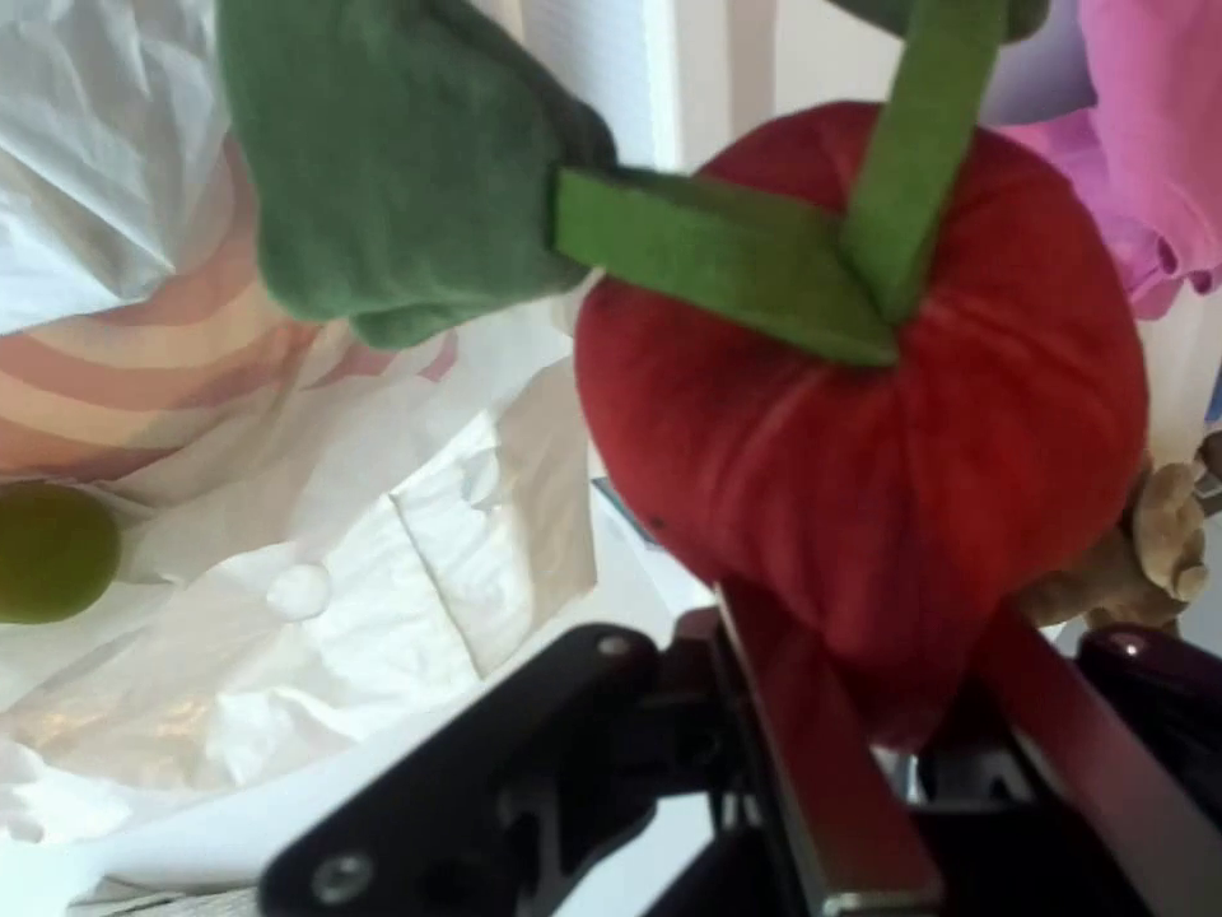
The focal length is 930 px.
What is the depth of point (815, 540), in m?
0.111
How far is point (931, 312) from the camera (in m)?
0.112
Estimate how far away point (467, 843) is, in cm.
8.4
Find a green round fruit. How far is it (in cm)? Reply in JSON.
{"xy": [37, 554], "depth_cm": 45.6}
